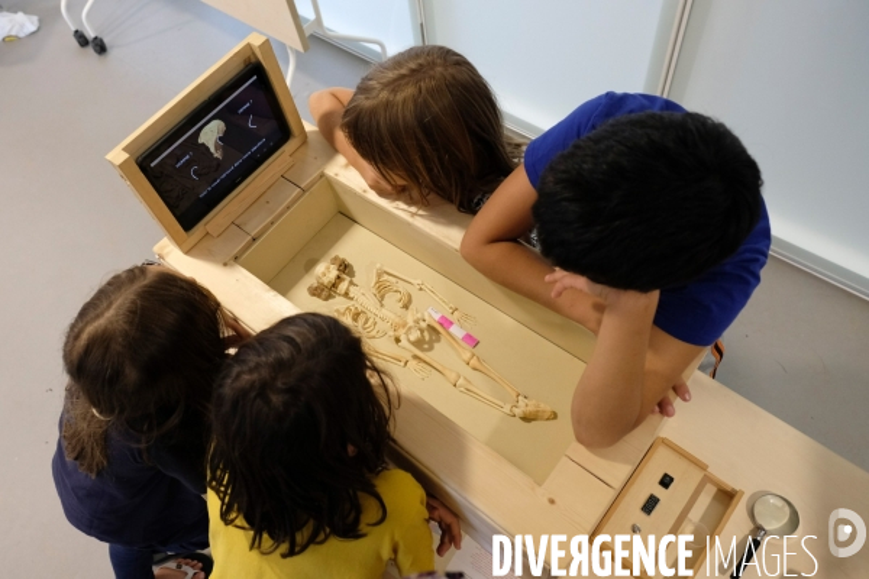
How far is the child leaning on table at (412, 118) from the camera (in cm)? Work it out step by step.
Edges: (396, 54), (472, 213)
Actual size ~ 31.0 cm
Size in the image = sqrt((472 - 396)**2 + (213 - 54)**2) = 176 px
Focal length ~ 620 px
Distance from the camera = focal length * actual size / size in the image = 620 * 31.0 / 176 = 109.2 cm
